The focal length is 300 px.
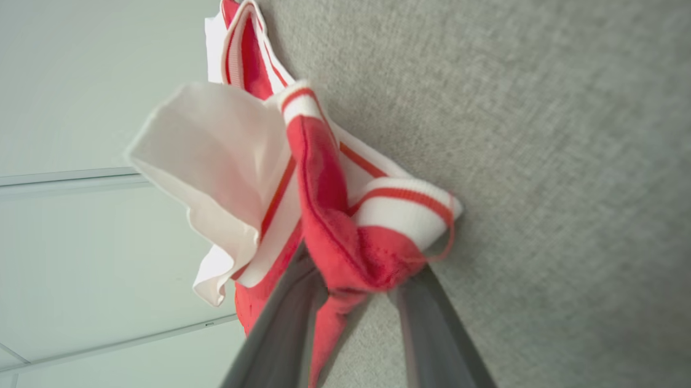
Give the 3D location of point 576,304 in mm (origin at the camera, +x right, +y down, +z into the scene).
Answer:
(45, 21, 57)

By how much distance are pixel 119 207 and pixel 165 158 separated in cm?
84.6

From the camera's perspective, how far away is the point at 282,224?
106 millimetres

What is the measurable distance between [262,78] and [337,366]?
0.478 ft

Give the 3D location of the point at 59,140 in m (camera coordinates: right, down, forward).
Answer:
(-0.571, -0.108, 0.595)

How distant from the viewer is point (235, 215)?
0.09 metres

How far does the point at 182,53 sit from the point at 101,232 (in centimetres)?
50.7

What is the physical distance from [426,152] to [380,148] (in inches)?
0.65

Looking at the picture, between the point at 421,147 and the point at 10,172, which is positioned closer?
the point at 421,147

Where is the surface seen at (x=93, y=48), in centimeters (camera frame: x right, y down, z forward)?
(-45.1, -26.1, 53.2)

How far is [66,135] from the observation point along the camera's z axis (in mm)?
598

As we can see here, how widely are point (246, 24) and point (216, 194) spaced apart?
0.323 ft

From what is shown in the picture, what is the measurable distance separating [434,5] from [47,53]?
71.6cm

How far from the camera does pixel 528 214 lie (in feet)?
0.20

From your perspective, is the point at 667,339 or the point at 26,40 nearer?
the point at 667,339

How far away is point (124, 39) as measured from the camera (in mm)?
544

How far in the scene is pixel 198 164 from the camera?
0.265ft

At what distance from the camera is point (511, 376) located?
0.07m

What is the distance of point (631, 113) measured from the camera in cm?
4.4

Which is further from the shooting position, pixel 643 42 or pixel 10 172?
pixel 10 172

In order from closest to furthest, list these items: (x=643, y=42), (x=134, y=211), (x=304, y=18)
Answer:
(x=643, y=42) → (x=304, y=18) → (x=134, y=211)

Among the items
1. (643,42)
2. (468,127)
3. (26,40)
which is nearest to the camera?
(643,42)

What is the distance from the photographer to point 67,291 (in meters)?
0.83
